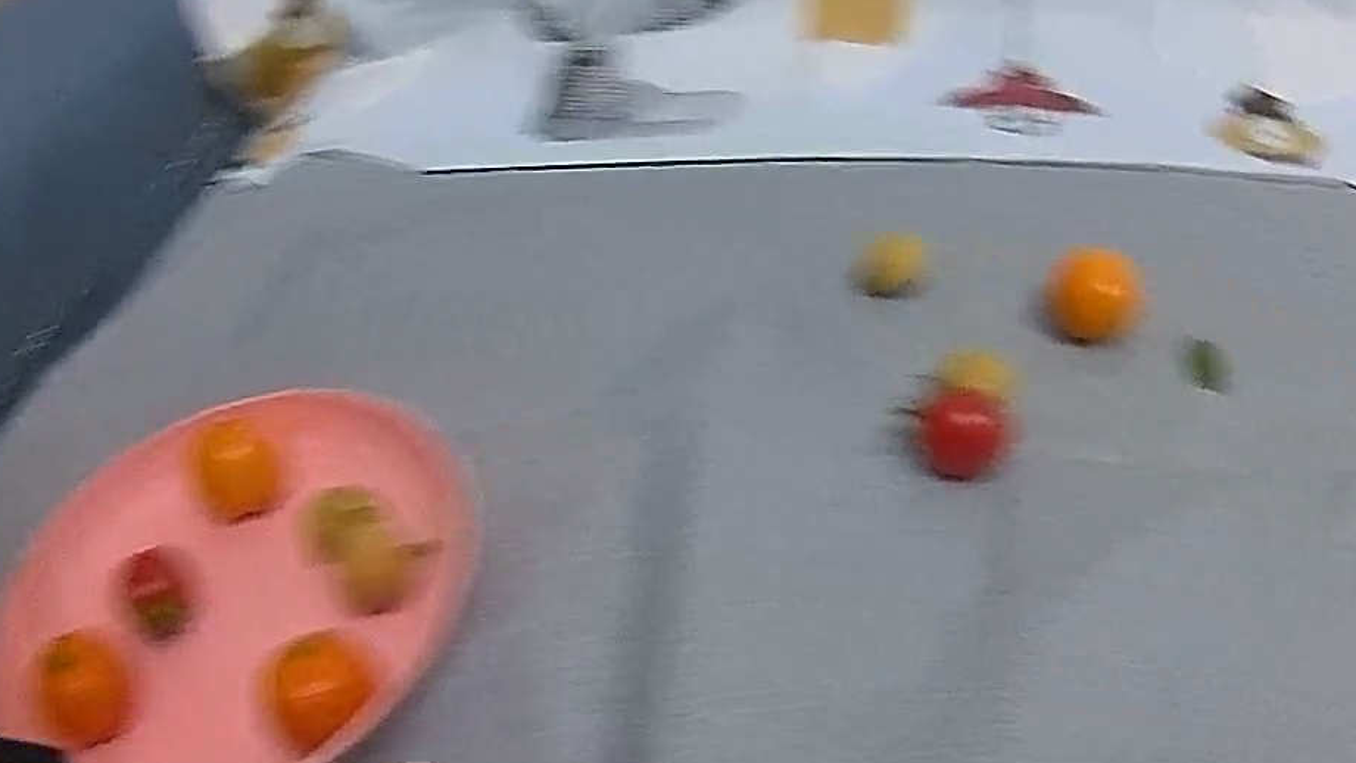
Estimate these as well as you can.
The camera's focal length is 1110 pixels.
In which direction, right or left, would the pink plate @ (202, 756) travel across the frame if it were brought toward the middle? right
Sweeping your gaze down the frame from its upper edge, which would you notice first, the orange fruit @ (1093, 290) or the red tomato @ (962, 430)? the orange fruit
